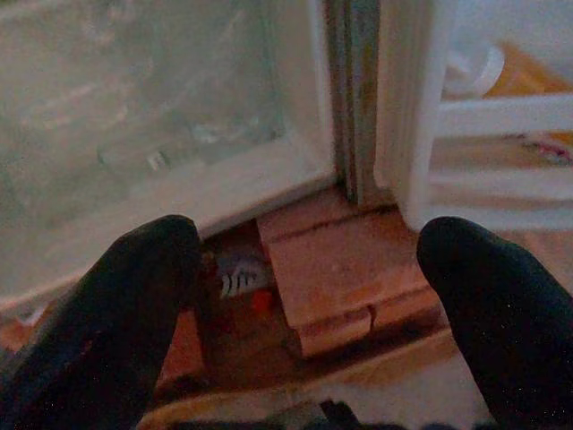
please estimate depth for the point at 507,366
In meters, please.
0.069 m, roughly.
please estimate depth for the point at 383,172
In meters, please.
0.344 m, roughly.
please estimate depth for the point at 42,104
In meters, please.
0.352 m, roughly.
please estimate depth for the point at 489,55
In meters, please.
0.220 m, roughly.
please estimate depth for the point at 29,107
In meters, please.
0.350 m, roughly.
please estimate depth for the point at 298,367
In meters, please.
0.485 m, roughly.
